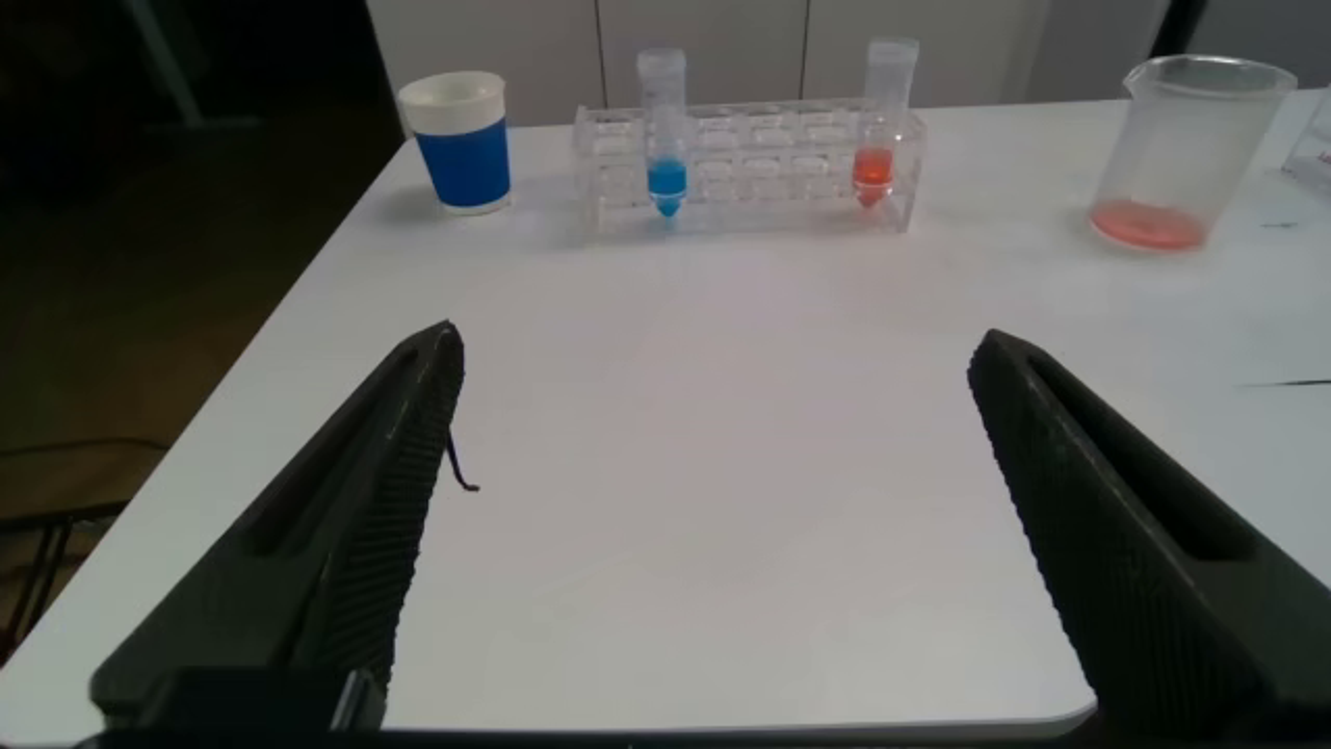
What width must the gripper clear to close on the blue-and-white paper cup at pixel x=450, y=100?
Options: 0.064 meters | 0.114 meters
0.064 meters
